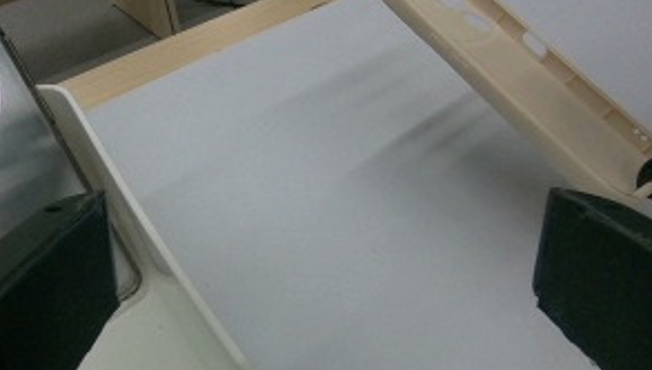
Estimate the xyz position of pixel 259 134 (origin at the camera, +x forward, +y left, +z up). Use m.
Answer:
(0.340, 0.048, 0.036)

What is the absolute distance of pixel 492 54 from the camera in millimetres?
275

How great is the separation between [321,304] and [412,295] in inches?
1.82

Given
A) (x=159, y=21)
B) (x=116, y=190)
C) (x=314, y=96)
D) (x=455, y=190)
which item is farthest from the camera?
(x=159, y=21)

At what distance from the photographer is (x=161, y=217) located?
0.286 metres

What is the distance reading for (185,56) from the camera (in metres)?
0.461

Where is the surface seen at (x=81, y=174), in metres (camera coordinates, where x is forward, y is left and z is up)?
(0.229, 0.121, 0.005)

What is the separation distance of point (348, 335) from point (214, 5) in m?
1.950

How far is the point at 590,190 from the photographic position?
0.735 feet

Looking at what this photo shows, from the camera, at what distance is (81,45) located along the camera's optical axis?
1.792 meters

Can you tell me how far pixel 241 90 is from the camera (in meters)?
0.382

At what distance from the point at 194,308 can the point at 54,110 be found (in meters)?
0.147

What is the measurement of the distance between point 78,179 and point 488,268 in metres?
0.213

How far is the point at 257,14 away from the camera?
1.719 ft

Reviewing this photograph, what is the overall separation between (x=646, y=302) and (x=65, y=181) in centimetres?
23.1

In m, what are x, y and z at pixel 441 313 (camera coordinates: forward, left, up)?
(0.241, -0.056, -0.062)

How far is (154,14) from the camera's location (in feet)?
5.654

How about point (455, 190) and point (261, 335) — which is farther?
point (455, 190)

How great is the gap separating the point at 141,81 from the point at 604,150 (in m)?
0.367

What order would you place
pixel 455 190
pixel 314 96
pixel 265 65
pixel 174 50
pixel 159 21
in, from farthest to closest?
pixel 159 21 > pixel 174 50 > pixel 265 65 > pixel 314 96 > pixel 455 190

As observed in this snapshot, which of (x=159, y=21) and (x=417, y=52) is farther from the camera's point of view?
(x=159, y=21)

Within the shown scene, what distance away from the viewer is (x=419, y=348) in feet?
0.749
